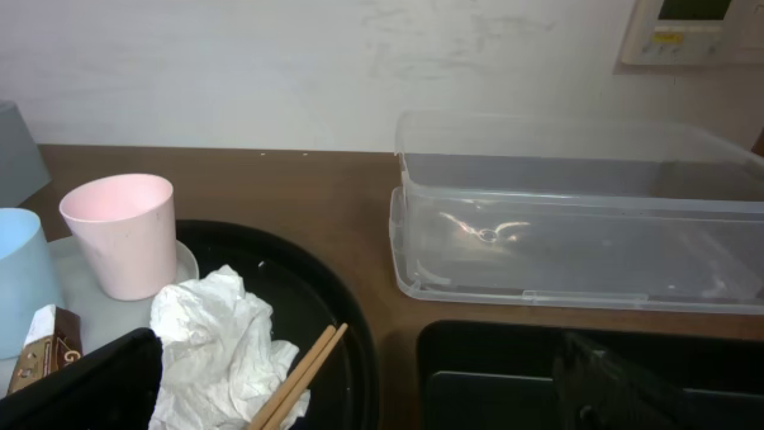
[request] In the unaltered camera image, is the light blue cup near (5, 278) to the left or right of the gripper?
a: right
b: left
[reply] b
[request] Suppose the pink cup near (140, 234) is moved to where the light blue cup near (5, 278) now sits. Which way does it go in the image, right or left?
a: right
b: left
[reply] b
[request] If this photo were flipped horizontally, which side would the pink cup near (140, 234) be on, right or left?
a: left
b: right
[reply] b
